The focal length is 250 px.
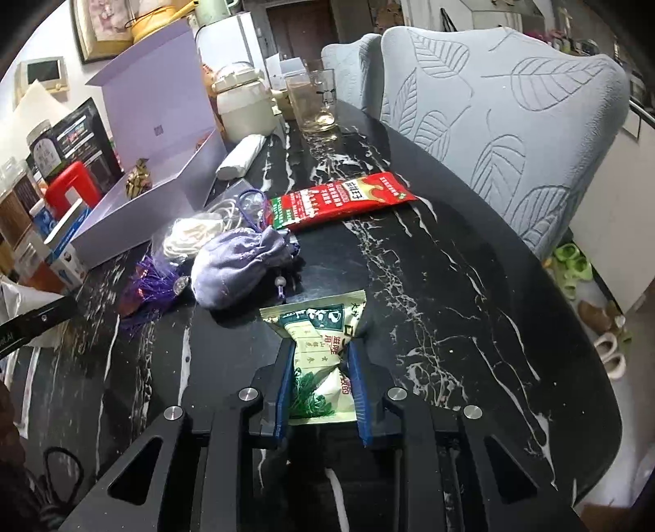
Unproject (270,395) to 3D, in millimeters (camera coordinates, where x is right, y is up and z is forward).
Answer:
(-17, -38, 74)

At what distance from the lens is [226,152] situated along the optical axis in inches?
15.32

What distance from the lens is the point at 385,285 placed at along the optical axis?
15.5cm

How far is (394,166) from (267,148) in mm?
224

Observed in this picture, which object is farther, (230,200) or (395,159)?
(395,159)

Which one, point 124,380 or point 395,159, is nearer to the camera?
point 124,380

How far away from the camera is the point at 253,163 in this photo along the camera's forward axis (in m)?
0.33

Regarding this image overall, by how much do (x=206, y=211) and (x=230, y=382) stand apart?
182 mm

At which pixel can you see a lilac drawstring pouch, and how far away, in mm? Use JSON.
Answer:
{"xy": [238, 266], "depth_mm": 151}

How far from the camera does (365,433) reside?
0.204 feet

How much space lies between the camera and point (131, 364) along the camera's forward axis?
0.15 m

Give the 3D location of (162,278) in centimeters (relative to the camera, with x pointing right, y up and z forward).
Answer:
(-13.8, 0.1, 18.6)

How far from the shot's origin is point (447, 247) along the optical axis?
0.547 ft

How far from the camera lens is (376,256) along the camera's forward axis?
172 mm

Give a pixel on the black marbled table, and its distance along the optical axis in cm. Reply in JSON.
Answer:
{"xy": [450, 327], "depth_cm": 12.8}

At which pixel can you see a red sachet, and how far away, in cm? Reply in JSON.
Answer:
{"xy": [340, 201], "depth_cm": 20.6}

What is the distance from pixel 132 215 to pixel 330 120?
0.34 m

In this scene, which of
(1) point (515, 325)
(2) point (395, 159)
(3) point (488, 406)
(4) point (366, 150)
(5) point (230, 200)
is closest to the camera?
(3) point (488, 406)

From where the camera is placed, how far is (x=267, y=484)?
0.09 meters
